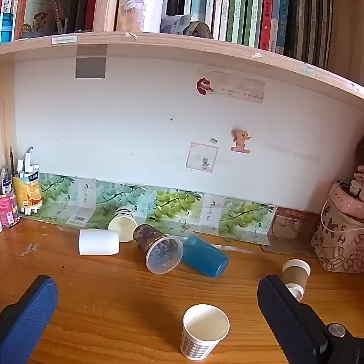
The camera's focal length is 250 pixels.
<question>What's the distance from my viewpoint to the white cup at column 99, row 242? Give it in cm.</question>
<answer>approximately 56.0 cm</answer>
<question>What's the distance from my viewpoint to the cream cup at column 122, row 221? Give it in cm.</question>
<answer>approximately 61.8 cm</answer>
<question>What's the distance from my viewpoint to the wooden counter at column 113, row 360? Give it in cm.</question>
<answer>approximately 35.8 cm</answer>
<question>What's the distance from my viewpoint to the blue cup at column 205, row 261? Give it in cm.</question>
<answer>approximately 54.1 cm</answer>
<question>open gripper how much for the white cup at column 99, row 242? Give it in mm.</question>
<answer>approximately 59 mm</answer>
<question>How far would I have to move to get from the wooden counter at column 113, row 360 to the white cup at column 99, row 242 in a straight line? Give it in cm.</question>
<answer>approximately 27.1 cm</answer>
